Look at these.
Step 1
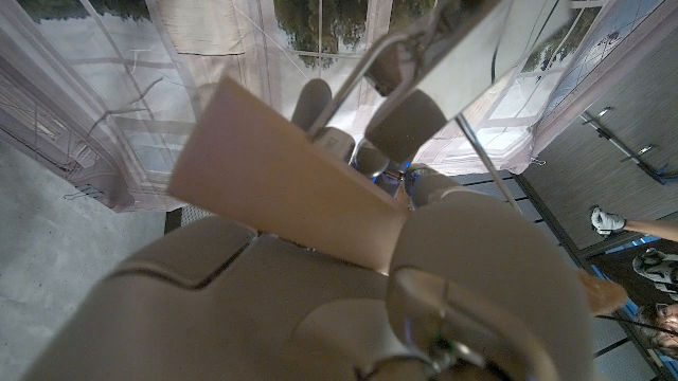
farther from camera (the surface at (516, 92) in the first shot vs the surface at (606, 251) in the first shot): the surface at (606, 251) in the first shot
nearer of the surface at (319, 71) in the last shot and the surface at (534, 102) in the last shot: the surface at (319, 71) in the last shot
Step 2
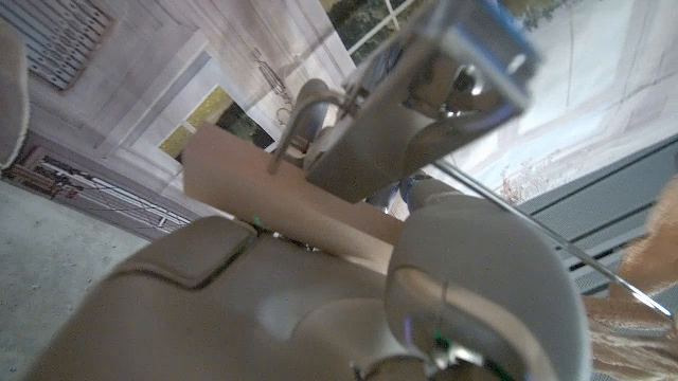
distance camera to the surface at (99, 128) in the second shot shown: 0.373 m
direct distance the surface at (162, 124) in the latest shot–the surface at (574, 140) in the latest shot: 0.778 m
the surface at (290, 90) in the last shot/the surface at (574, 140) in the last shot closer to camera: the surface at (290, 90) in the last shot
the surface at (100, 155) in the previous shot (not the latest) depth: 0.571 m
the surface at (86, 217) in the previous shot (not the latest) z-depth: 0.805 m
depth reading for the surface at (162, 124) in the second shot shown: 0.390 m
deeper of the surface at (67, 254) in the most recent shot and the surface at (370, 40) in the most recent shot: the surface at (67, 254) in the most recent shot
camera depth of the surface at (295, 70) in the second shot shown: 0.356 m
